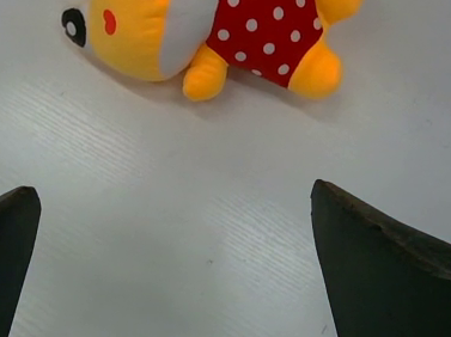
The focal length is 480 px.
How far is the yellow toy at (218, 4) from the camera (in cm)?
31.5
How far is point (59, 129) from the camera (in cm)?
35.3
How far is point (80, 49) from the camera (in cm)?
36.7
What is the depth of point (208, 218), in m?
0.340
